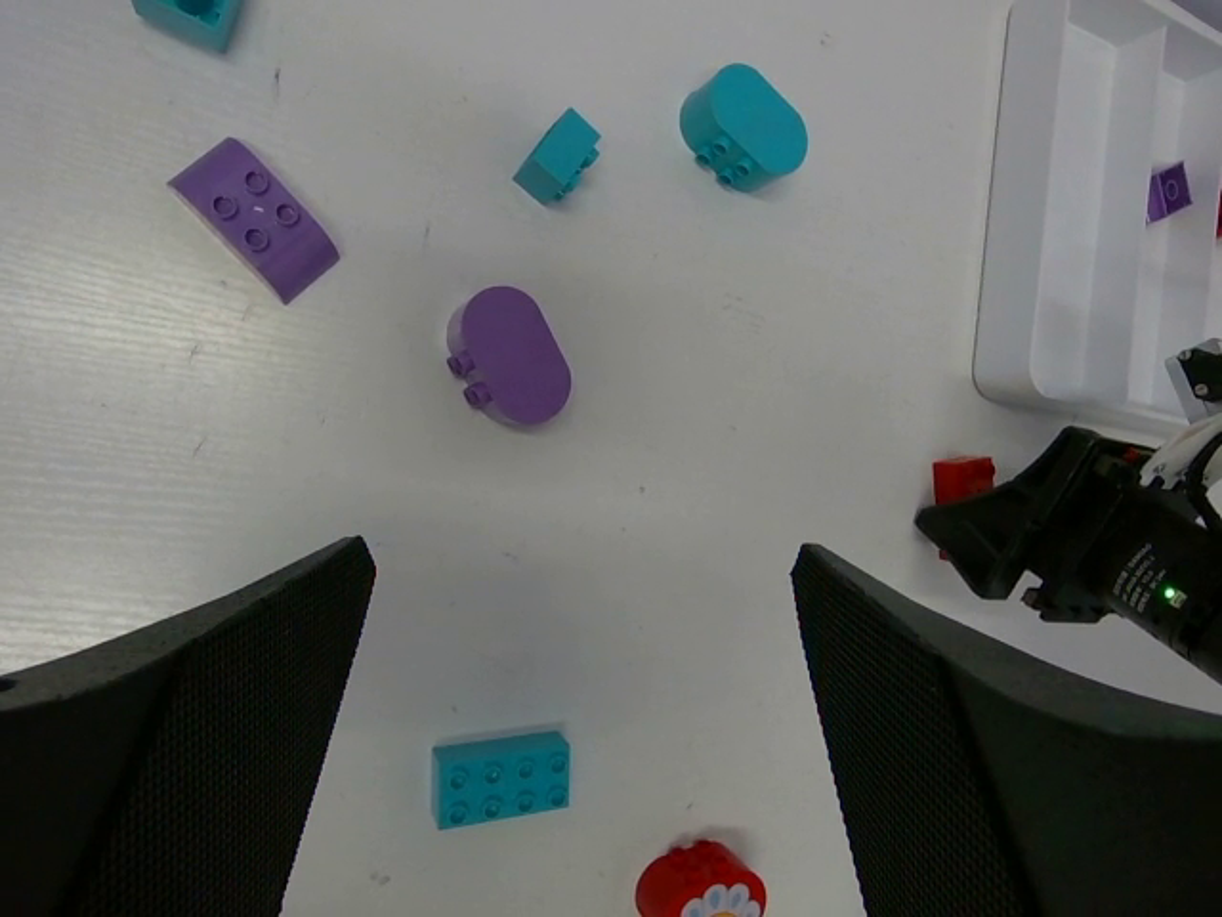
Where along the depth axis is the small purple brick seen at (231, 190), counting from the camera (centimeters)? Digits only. 28.8
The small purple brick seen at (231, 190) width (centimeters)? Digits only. 3.0
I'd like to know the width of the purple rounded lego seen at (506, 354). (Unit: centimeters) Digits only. 4.2
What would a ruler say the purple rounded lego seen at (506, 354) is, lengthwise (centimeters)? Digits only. 6.1
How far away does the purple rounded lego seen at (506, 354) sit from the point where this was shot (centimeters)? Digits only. 32.4
